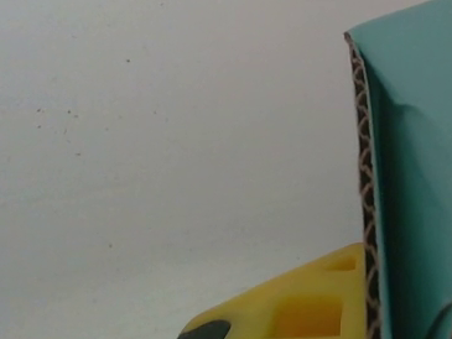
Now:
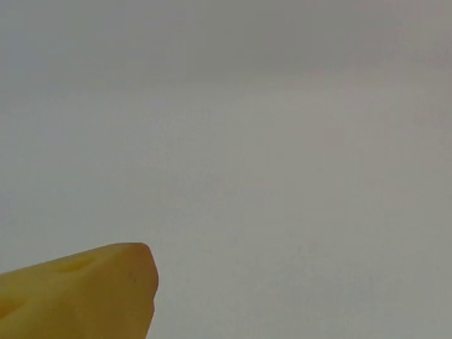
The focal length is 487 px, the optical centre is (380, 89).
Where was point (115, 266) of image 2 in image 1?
on the gripper
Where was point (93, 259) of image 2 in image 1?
on the gripper
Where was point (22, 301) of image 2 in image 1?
on the gripper
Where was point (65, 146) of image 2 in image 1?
out of view
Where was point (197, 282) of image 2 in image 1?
out of view
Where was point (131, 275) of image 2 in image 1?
on the gripper
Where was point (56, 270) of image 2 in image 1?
on the gripper
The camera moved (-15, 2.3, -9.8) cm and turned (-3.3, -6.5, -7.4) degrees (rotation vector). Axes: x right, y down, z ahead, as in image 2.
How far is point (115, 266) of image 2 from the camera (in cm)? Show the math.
In image 1: it moves with the camera, so can't triangulate
Estimated depth ≈ 8.2 cm
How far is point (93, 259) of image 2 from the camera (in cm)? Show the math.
In image 1: it moves with the camera, so can't triangulate
Estimated depth ≈ 8.3 cm
